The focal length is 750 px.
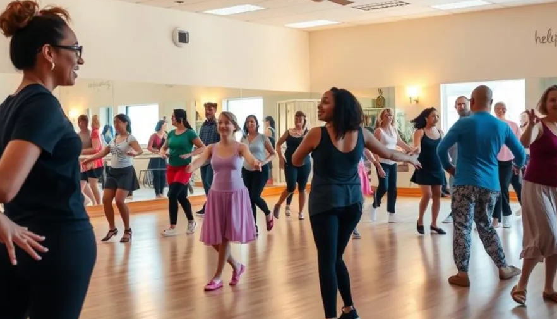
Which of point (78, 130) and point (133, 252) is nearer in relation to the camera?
point (133, 252)

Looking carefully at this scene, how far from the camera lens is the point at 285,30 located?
1593 centimetres

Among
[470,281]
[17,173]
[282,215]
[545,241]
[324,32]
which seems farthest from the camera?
[324,32]

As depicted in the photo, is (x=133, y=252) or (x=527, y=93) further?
(x=527, y=93)

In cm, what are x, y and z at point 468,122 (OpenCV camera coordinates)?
(145, -28, 573)

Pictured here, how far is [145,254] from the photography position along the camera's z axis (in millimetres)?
7533

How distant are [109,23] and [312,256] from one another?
6474mm

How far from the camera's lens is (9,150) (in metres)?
1.71

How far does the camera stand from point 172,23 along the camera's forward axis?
517 inches

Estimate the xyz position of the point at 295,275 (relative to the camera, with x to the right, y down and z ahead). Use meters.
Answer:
(0.14, 0.96, 6.22)

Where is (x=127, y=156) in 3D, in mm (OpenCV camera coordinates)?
(-1790, -41, 8800)

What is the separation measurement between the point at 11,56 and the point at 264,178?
737cm

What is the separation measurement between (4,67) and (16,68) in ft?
29.9

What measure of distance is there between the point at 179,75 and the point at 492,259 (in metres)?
8.28

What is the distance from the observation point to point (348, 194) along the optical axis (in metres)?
4.26

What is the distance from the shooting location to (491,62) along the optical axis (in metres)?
14.2

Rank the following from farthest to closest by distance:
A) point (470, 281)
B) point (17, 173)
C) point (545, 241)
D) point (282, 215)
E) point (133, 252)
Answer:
1. point (282, 215)
2. point (133, 252)
3. point (470, 281)
4. point (545, 241)
5. point (17, 173)

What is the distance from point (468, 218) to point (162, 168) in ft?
27.0

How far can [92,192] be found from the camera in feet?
37.9

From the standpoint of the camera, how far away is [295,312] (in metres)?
4.94

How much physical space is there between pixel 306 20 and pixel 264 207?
6.55m

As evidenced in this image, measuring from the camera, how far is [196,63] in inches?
537

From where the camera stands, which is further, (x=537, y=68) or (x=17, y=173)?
(x=537, y=68)
